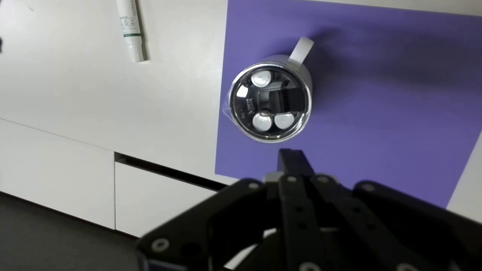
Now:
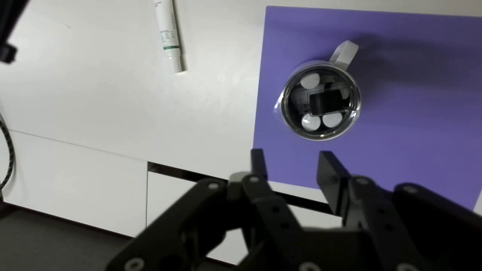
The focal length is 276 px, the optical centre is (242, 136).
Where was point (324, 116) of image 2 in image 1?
[275, 117]
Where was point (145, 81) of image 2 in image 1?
[108, 69]
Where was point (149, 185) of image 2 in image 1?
[116, 176]
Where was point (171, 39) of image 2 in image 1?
[130, 26]
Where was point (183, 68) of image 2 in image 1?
[145, 57]
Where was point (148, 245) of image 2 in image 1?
on the gripper
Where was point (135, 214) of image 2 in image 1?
[103, 203]
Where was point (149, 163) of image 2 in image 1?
[116, 153]
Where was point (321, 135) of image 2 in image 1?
[272, 137]
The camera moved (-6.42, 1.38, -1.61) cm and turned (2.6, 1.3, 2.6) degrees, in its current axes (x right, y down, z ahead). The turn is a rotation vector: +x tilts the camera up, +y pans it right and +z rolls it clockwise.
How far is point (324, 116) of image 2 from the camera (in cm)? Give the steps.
Same point in image 1: (275, 117)
Lens distortion: small
Without the rotation = (275, 117) rotated by (-2.6, -1.3, -2.6) degrees = (268, 128)
Disparity in x = 268 − 324 = -56 px
Pixels from centre = 268 − 242 = 26 px
Depth = (focal length × move right − pixels from centre × move ahead) ÷ disparity = (276 × (-6.42) − 26 × (-1.61)) ÷ (-56) = (-1771.92 − (-41.86)) ÷ (-56) = -1730.06 ÷ (-56) = 30.9 cm
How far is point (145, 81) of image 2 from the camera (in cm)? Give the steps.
Same point in image 1: (108, 69)
Lens distortion: small
Without the rotation = (108, 69) rotated by (-2.6, -1.3, -2.6) degrees = (99, 88)
Disparity in x = 99 − 145 = -46 px
Pixels from centre = 99 − 242 = -143 px
Depth = (focal length × move right − pixels from centre × move ahead) ÷ disparity = (276 × (-6.42) − (-143) × (-1.61)) ÷ (-46) = (-1771.92 − 230.23) ÷ (-46) = -2002.15 ÷ (-46) = 43.5 cm
